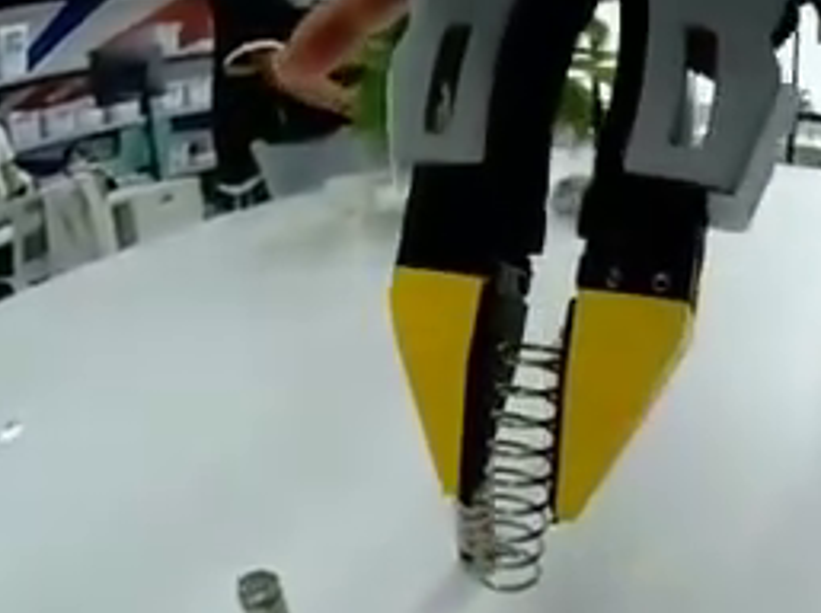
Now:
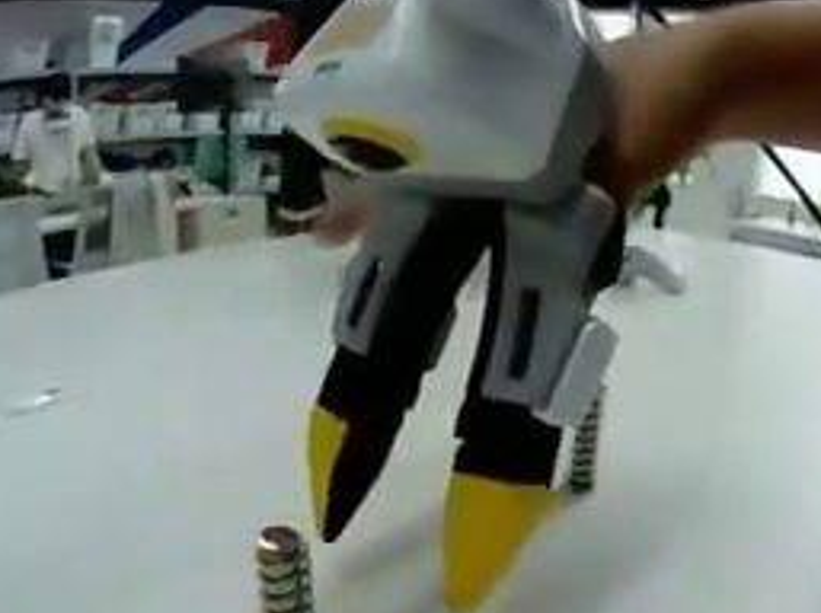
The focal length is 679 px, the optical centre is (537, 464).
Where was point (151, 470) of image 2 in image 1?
[121, 497]
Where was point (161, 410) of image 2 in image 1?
[121, 427]
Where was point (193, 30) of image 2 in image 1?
[101, 22]
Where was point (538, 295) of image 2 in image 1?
moved
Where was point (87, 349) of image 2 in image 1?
[38, 372]
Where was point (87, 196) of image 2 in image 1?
[18, 207]
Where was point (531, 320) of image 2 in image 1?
moved
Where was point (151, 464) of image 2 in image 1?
[120, 490]
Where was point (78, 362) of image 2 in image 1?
[30, 388]
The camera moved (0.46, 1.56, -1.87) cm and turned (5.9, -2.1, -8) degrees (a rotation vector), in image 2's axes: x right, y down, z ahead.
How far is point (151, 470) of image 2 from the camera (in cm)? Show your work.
In image 1: (121, 497)
Lens distortion: too large to triangulate
Depth ≈ 32.3 cm
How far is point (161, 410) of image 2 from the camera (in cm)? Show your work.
In image 1: (121, 427)
Lens distortion: too large to triangulate
Depth ≈ 40.2 cm
